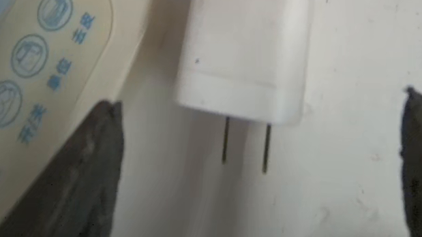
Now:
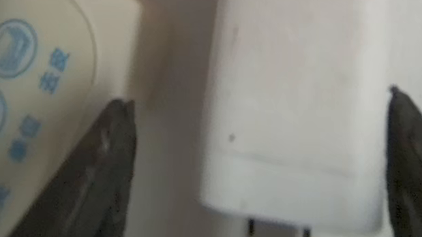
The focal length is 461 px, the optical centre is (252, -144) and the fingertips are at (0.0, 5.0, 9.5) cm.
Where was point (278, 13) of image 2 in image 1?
out of view
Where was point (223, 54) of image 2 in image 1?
[195, 9]
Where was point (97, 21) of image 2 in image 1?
out of view
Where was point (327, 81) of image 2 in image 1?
[260, 25]
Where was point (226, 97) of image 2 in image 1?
[195, 36]
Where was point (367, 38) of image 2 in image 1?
out of view
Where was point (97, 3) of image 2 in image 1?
out of view
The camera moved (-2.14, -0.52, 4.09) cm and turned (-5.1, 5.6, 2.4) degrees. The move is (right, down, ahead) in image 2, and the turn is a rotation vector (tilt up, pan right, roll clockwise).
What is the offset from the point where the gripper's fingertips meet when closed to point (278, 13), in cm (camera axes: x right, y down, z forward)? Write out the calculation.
Match in image 1: out of view, so can't triangulate
Estimated depth ≈ 7.8 cm
Right of the camera ≈ 0.4 cm
Down from the camera ≈ 2.5 cm
Offset = (right, down, depth) - fingertips = (0.4, 2.5, 7.8) - (0.0, 5.0, 9.5) = (0.4, -2.5, -1.7) cm
Is that point where the fingertips would close? no
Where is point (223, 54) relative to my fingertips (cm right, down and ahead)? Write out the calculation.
Match in image 1: (195, 9)
Lens distortion: small
Without the rotation = (195, 9) rotated by (5.1, -5.6, -2.4) degrees = (156, -30)
Shift in y = -30 - 54 = -84 px
Pixels from centre = -30 - (-144) = 114 px
Depth = (focal length × move down - pixels from centre × move ahead) / shift = (461 × (-0.52) - 114 × 4.09) / (-84) = (-239.72 - 466.26) / (-84) = -705.98 / (-84) = 8.4 cm
Right of the camera ≈ -0.5 cm
Down from the camera ≈ 3.4 cm
Offset = (right, down, depth) - fingertips = (-0.5, 3.4, 8.4) - (0.0, 5.0, 9.5) = (-0.5, -1.6, -1.1) cm
Is that point where the fingertips would close? no
